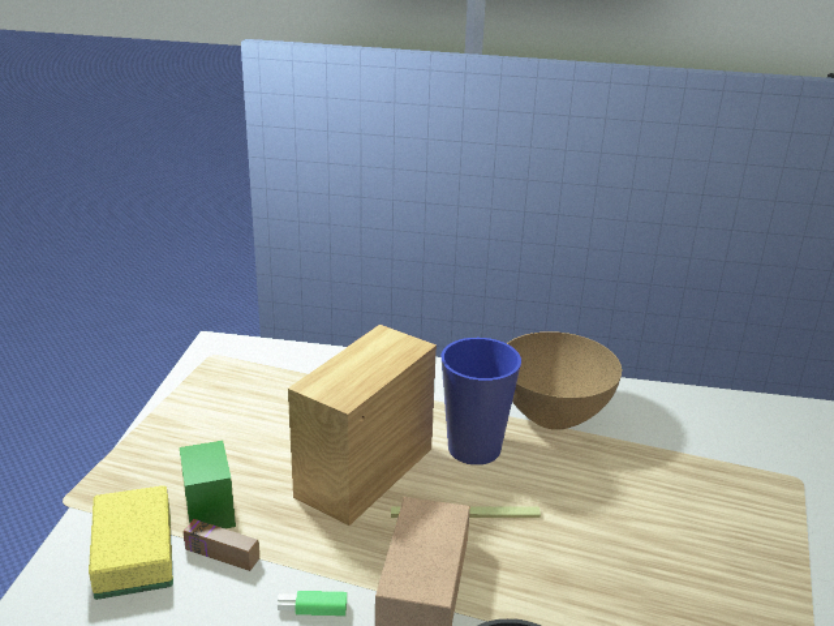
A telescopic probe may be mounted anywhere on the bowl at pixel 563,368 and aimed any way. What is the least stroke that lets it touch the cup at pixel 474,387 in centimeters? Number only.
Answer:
1.0
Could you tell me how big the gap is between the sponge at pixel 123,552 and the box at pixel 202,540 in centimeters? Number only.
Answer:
1.1
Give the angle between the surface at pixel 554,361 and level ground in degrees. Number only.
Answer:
62
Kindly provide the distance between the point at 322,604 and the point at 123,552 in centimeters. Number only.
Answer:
17.1
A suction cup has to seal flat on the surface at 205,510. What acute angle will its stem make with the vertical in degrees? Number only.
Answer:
90
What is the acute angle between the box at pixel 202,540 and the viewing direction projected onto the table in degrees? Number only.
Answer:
69
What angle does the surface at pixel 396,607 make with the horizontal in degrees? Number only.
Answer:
89
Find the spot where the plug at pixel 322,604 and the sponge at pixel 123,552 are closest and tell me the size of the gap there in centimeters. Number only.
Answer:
9.2
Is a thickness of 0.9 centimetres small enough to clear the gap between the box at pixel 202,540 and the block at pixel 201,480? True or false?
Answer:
false
